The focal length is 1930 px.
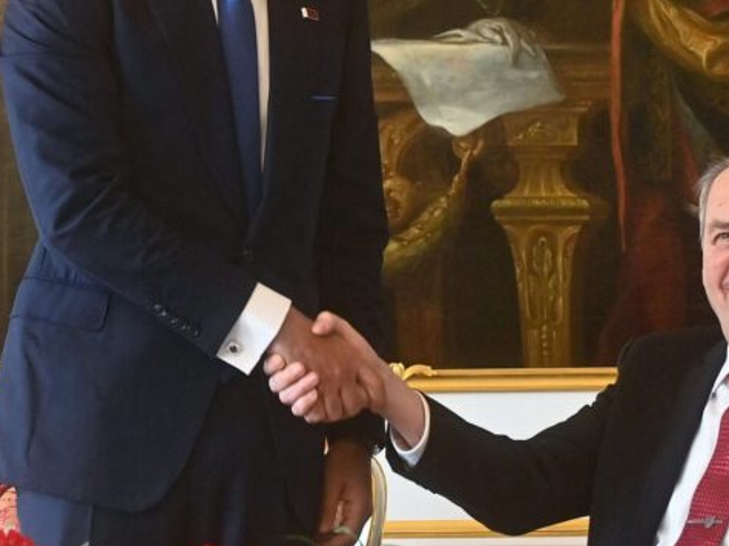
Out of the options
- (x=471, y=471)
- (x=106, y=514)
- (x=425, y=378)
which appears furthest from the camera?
(x=425, y=378)

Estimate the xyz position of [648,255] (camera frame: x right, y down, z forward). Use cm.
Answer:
(70, -5, 487)

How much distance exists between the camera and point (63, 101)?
9.09 ft

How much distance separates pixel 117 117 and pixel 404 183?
2056 millimetres

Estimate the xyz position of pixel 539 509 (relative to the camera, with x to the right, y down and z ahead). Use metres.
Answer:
(0.30, 0.41, 3.37)

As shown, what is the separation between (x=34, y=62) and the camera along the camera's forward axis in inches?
110

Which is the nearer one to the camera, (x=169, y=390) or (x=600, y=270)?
(x=169, y=390)

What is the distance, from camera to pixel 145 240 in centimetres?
269

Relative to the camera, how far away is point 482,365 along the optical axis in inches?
191

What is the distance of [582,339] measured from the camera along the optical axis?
4851 mm

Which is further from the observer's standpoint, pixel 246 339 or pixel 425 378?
pixel 425 378

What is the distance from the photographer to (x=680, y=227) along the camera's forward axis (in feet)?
16.0

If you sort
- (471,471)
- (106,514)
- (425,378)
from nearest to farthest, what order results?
(106,514), (471,471), (425,378)

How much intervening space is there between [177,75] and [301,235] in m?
0.30

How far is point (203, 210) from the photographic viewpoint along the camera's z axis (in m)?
2.80

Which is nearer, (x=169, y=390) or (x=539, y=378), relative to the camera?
(x=169, y=390)

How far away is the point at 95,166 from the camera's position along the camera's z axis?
273cm

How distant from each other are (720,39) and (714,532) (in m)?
2.00

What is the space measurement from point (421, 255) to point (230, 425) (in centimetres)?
211

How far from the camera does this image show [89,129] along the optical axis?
2.76 metres

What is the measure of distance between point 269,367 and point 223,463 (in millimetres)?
154

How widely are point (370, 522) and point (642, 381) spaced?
0.60 metres

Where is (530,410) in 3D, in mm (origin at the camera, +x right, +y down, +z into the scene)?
(408, 339, 4846)
